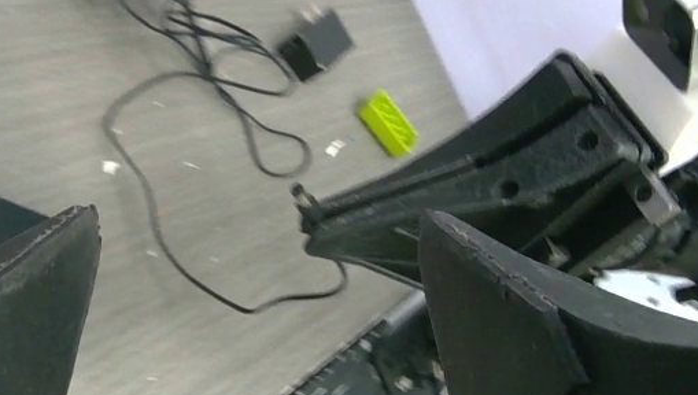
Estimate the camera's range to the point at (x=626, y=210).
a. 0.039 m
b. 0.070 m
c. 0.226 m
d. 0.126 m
c
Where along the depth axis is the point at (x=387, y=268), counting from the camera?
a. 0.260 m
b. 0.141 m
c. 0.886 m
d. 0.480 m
a
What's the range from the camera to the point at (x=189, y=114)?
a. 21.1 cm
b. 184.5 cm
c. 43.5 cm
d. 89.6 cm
c
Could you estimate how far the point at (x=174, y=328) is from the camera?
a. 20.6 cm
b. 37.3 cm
b
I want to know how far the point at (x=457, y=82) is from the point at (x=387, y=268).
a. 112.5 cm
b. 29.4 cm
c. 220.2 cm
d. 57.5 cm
d
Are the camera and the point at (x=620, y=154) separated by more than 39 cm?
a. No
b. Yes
a
